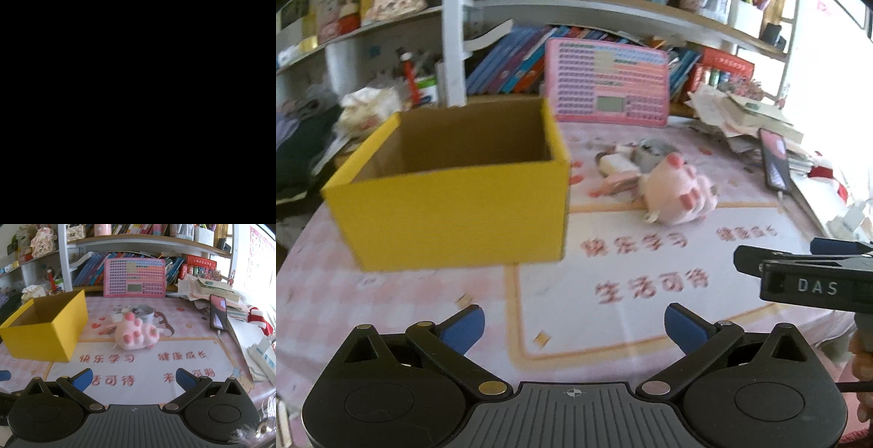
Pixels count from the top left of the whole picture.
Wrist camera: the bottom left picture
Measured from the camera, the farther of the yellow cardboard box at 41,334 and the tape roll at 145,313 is the tape roll.
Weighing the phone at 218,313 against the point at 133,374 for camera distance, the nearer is the point at 133,374.
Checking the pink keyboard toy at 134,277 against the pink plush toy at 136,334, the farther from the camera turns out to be the pink keyboard toy.
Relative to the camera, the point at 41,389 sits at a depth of 6.2 cm.
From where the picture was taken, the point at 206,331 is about 41.0 cm away.
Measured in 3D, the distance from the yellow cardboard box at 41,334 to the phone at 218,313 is 57.0 cm.
